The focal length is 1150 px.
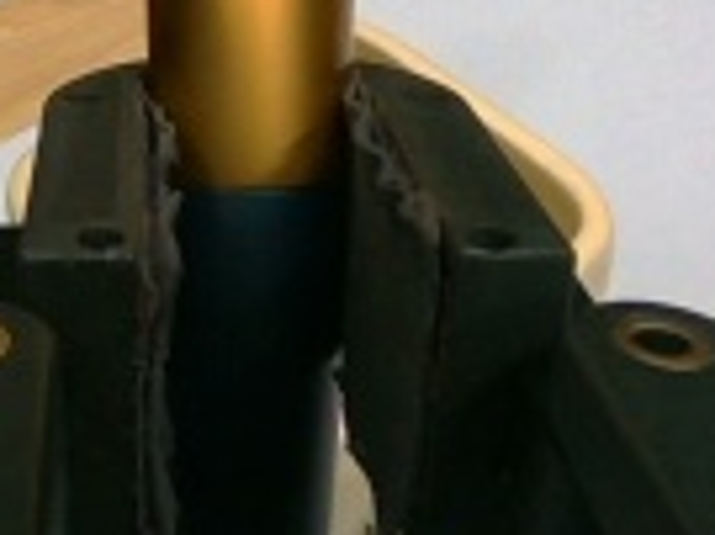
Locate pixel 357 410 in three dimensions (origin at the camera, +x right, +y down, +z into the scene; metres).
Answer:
(0.000, 0.011, 0.096)

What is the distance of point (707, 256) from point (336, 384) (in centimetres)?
25.6

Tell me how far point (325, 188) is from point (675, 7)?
1.129 ft

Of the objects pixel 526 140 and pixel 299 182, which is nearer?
pixel 299 182

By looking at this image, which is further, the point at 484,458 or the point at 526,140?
the point at 526,140

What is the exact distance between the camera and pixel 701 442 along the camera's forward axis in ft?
0.228

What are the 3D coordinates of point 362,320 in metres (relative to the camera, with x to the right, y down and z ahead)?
(0.000, 0.004, 0.094)

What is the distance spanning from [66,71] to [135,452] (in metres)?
0.357

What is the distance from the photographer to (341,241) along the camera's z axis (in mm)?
99

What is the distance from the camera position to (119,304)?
7.4 centimetres

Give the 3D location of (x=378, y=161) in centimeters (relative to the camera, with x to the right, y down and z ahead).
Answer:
(0.1, -0.8, 9.0)

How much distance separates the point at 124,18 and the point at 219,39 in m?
0.361

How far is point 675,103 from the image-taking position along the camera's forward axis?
0.380m

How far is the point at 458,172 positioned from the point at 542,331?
0.045ft

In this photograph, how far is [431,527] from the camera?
0.280 ft

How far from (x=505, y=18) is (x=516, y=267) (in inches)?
13.53

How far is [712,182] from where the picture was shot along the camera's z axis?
1.174 ft

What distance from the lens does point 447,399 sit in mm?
81

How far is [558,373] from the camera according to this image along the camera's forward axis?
3.08 inches

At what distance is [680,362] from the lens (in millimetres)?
77
